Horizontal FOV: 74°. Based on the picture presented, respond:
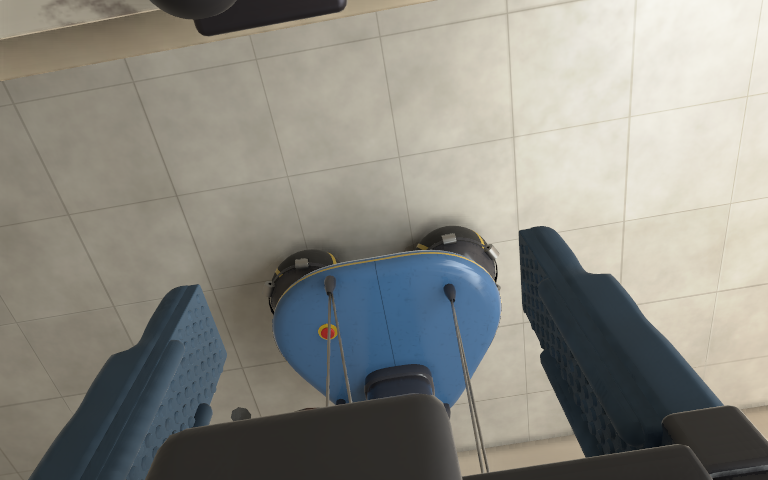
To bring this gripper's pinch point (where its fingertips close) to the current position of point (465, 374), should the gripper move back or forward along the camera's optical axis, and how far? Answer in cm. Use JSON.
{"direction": "forward", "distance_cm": 83.7}

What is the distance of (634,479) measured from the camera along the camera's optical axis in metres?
0.065

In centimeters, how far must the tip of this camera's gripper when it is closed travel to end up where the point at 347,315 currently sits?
109.0

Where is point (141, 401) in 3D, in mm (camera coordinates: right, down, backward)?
(-52, 35, -110)

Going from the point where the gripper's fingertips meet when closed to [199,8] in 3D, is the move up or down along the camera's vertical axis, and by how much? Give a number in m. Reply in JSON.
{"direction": "up", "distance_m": 0.092}

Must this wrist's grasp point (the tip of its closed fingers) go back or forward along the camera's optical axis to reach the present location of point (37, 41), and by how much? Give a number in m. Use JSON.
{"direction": "forward", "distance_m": 0.252}

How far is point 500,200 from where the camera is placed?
55.38 inches

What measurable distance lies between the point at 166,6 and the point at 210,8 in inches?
0.54

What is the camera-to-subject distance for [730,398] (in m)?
1.786

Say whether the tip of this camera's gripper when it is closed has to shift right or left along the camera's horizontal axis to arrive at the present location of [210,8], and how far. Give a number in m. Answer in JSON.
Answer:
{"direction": "left", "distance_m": 0.051}

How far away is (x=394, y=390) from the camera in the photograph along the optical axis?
4.077 ft

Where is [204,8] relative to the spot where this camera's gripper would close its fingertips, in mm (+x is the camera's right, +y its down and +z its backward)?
(-52, -92, -8)

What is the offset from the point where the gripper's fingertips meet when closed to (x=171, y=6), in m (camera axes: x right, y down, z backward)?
(-0.062, -0.092, -0.006)

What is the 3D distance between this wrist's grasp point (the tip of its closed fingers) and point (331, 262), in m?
1.181

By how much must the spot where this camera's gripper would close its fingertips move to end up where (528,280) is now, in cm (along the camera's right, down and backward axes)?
(4.7, -0.5, 1.1)

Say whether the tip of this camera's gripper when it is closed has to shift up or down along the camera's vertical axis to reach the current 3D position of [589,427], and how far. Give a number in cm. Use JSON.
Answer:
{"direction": "down", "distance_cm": 2.3}

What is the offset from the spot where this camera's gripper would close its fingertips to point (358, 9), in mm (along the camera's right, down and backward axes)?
(-15, -201, -251)

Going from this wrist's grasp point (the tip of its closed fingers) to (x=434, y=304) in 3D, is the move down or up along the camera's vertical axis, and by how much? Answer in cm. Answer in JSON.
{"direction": "down", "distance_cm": 13.8}
